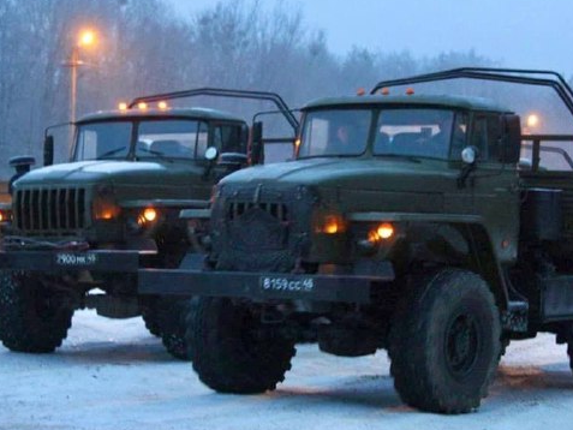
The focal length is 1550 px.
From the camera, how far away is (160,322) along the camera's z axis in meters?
15.5

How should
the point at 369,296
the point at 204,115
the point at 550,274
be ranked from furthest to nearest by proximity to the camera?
the point at 204,115, the point at 550,274, the point at 369,296

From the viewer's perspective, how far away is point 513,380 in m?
15.0

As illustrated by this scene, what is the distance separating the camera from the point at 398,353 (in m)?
11.7

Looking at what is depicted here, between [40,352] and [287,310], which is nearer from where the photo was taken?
[287,310]

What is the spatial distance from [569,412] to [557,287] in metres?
1.62

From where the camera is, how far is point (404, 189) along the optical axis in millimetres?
12180

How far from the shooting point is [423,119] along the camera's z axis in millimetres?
12949

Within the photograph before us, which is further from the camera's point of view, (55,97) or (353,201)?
(55,97)

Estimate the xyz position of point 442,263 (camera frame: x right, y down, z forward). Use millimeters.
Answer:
(1249, 389, 12466)

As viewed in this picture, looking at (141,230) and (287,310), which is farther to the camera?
(141,230)

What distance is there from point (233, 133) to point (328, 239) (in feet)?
17.0

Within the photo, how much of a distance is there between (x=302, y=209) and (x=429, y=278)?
46.3 inches

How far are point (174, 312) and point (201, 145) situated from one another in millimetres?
2062

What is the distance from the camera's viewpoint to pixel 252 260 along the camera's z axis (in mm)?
11988

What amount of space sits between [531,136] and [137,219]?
12.9 feet

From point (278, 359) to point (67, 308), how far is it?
3561 mm

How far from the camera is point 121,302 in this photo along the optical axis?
15284mm

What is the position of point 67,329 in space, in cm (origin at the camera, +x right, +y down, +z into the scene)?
(-236, 124, 1669)

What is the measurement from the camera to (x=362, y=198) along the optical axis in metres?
11.9

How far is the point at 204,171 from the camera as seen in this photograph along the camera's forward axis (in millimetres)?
16238

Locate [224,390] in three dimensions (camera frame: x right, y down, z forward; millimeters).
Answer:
(-515, 1449, 12779)

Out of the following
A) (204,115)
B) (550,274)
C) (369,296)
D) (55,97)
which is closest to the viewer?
(369,296)
